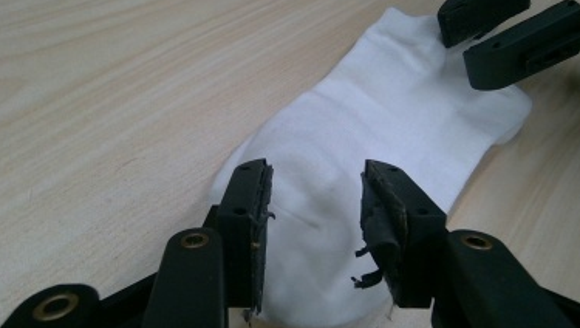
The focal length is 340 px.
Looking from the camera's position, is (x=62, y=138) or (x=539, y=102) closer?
(x=62, y=138)

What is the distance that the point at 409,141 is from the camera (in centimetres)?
15.9

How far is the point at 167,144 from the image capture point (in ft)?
0.448

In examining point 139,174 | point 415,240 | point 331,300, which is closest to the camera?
point 415,240

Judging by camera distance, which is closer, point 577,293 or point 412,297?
point 412,297

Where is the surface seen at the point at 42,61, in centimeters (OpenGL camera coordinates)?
(-10.8, 4.5, -14.6)

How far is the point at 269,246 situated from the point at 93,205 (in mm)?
66

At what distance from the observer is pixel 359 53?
0.587 feet

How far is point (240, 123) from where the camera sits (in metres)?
0.150

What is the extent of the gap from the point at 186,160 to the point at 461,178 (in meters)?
0.122

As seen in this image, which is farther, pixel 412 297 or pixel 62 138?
pixel 62 138

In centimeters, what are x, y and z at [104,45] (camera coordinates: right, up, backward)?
(-8.7, 5.5, -15.7)

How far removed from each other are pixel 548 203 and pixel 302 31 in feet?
0.506

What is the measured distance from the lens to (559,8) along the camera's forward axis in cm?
13.2

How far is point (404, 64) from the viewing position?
0.180 m

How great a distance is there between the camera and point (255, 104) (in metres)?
0.157

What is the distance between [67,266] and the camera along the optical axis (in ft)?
0.347

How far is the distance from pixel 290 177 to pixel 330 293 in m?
0.042

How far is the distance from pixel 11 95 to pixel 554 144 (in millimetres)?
264

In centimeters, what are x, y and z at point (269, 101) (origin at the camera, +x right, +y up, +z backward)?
(-0.9, 3.0, -16.0)

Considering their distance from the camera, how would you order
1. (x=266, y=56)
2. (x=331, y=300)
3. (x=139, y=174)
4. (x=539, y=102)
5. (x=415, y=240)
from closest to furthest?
(x=415, y=240) < (x=331, y=300) < (x=139, y=174) < (x=266, y=56) < (x=539, y=102)

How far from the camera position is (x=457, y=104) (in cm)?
17.5

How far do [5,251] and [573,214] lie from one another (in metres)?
0.234
